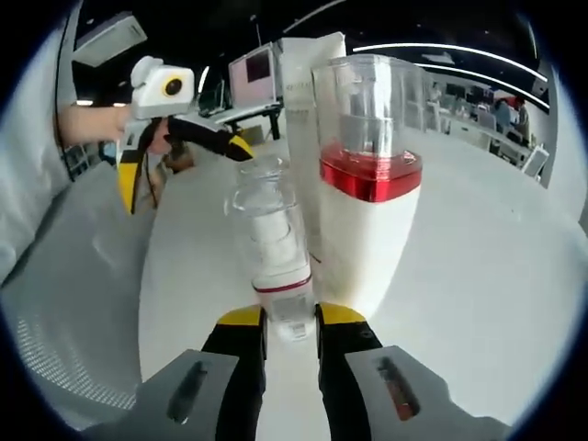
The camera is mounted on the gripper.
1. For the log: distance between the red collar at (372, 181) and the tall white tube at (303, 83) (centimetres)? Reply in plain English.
Between the red collar at (372, 181) and the tall white tube at (303, 83), the distance is 7.3 centimeters.
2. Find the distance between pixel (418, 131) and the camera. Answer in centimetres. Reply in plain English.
The distance between the lens and pixel (418, 131) is 66.9 centimeters.
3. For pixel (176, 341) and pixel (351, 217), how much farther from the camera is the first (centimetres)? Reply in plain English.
From the camera, pixel (176, 341) is more distant than pixel (351, 217) by 6.2 centimeters.
